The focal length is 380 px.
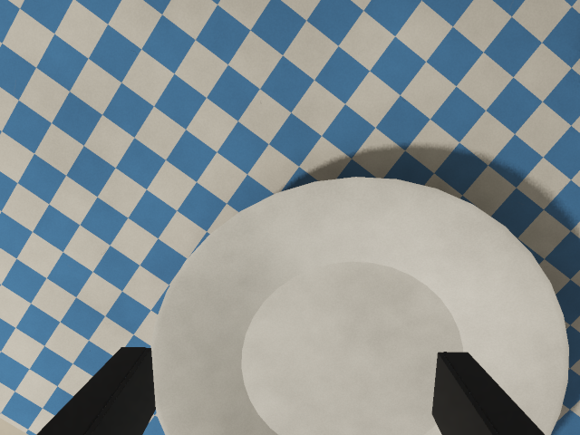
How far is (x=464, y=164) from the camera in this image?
193 mm

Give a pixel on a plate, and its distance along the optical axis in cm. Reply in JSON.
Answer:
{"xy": [352, 315], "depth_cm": 20.8}

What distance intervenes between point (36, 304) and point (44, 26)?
14.8cm

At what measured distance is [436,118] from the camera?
0.188 metres

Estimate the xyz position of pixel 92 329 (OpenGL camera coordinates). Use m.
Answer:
(-0.114, -0.065, -0.219)

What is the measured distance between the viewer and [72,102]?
0.192 meters

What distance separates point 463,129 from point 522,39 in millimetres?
47

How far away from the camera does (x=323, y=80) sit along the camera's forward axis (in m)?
0.186

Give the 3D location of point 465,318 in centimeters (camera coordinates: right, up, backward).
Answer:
(9.4, -5.4, -20.5)

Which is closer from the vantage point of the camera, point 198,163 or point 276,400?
point 198,163

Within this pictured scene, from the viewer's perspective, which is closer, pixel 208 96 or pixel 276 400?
pixel 208 96

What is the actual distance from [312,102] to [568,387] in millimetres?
217

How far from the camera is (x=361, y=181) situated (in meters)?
0.177

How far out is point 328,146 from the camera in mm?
193

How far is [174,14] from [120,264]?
132mm

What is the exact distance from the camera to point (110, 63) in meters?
0.187

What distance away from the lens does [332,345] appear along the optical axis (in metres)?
0.213
